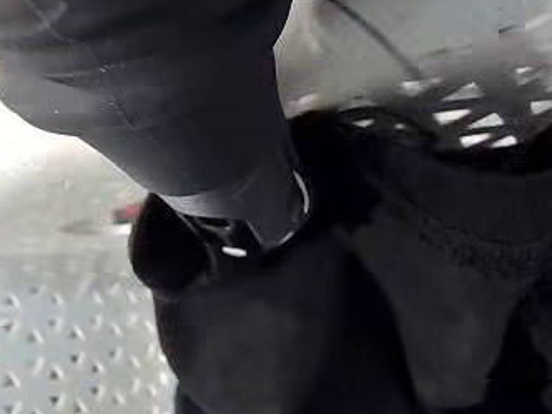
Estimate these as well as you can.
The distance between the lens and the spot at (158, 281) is 115 millimetres.
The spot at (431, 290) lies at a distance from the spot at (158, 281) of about 59 millimetres.
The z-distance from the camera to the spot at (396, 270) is 109 millimetres.
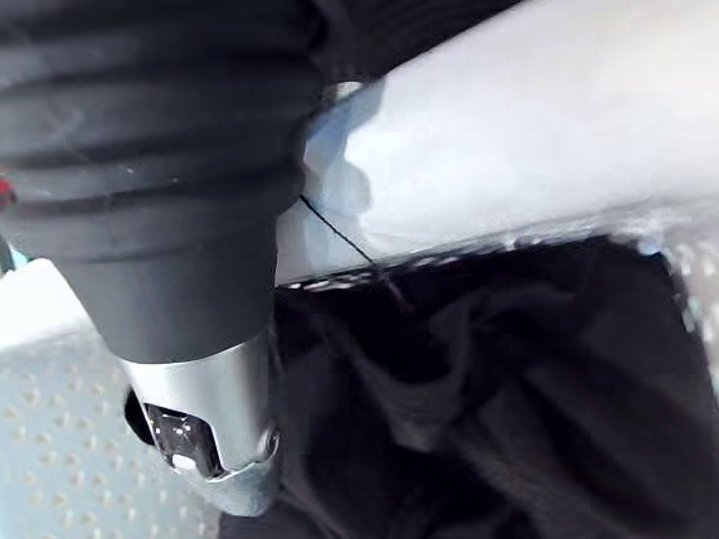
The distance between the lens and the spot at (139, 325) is 59 millimetres.
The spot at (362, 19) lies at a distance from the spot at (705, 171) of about 58 millimetres.
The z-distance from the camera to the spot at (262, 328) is 69 millimetres.
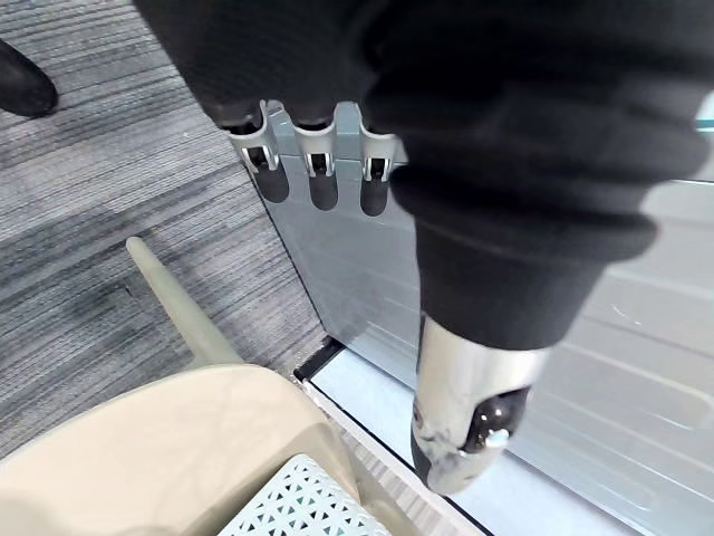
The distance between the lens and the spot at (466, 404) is 86 millimetres.
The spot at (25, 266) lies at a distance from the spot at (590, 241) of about 654 millimetres.
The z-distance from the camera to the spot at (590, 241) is 54 millimetres.
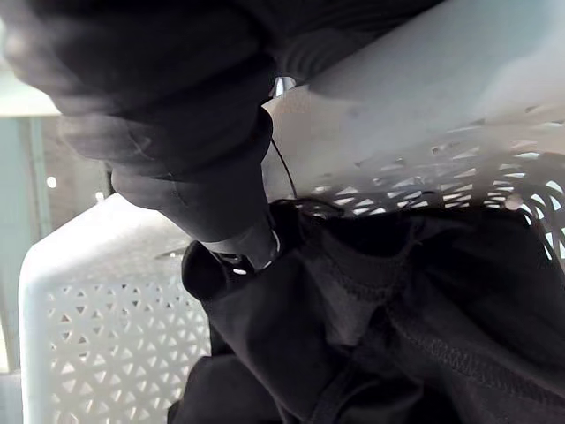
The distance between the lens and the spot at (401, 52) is 64 millimetres.
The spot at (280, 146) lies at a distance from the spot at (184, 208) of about 36 millimetres.
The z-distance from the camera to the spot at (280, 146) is 83 millimetres.
